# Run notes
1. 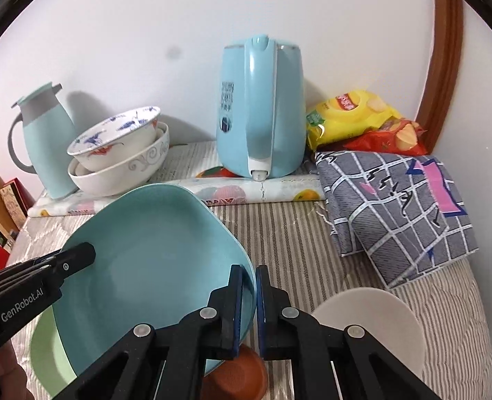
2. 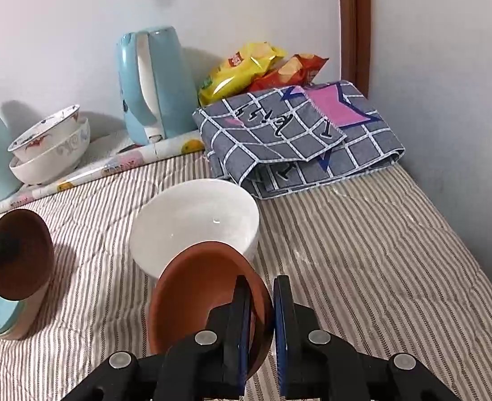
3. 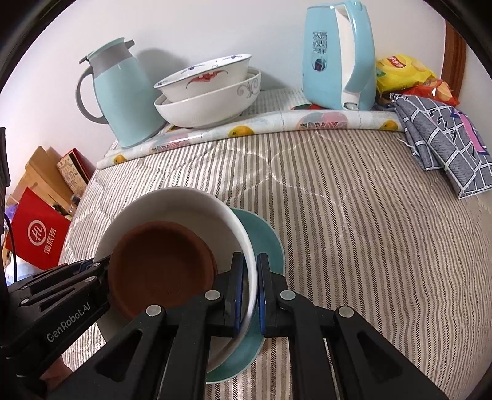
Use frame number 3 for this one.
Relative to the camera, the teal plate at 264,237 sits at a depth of 13.8 cm.
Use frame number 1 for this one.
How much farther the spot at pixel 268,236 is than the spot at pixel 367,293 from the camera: 11.4 cm.
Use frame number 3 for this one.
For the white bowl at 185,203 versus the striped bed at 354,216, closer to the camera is the white bowl.
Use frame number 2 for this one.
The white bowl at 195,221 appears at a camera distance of 29.0 cm.
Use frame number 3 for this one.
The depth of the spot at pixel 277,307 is 7.3 cm.
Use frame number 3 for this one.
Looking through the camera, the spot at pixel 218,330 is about 6.4 cm away.
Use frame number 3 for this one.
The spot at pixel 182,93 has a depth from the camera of 23.0 cm.
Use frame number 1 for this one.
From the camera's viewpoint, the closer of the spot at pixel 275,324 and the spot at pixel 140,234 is the spot at pixel 275,324.
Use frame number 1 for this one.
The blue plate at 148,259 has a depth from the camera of 15.0 cm.
